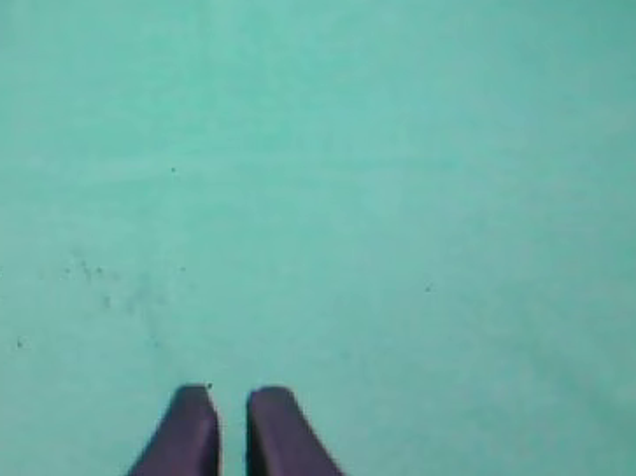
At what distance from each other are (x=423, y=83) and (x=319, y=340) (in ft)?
0.575

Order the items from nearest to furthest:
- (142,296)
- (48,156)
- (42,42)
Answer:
(142,296) → (48,156) → (42,42)

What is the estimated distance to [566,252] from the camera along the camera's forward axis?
0.337 m

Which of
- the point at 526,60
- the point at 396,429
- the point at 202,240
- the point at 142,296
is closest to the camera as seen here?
the point at 396,429

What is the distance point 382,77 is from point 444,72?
0.030 metres

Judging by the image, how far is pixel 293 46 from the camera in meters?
0.472

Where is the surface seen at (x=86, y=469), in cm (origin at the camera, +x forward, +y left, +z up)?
(27.6, 7.4, -7.5)

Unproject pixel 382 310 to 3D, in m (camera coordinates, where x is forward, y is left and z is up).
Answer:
(0.321, -0.023, -0.027)

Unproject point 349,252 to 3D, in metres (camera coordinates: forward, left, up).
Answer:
(0.345, -0.012, -0.006)

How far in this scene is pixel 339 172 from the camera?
0.385 metres

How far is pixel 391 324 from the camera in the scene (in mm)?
315

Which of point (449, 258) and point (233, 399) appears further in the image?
point (449, 258)

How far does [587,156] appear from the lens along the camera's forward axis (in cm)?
38.0

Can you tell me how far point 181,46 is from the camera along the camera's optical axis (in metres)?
0.483

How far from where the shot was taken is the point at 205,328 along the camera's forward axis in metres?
0.320

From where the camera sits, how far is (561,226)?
1.142ft

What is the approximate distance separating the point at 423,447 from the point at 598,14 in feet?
0.945

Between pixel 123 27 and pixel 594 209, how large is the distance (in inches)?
11.70

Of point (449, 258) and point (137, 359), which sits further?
point (449, 258)

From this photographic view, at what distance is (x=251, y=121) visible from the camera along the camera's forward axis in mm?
421

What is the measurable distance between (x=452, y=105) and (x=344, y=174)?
0.071m

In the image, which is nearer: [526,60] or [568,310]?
[568,310]

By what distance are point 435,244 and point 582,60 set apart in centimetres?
15.3
